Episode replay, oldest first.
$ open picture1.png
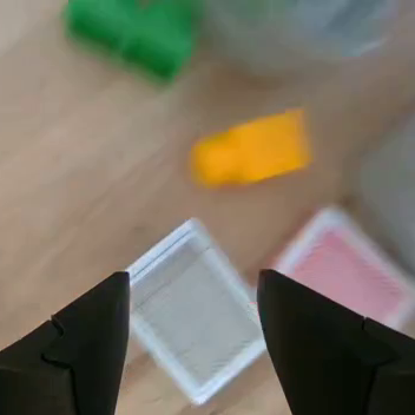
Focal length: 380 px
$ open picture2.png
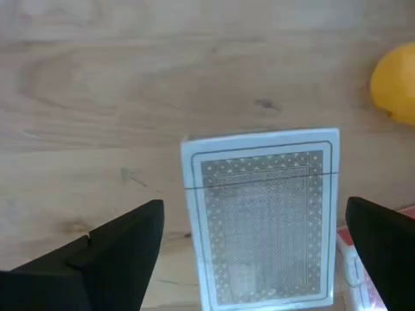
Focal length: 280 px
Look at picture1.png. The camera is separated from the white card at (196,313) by 9 inches.
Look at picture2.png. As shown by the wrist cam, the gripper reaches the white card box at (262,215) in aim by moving down.
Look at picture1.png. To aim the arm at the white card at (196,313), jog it 0 inches to the right and 3 inches down.
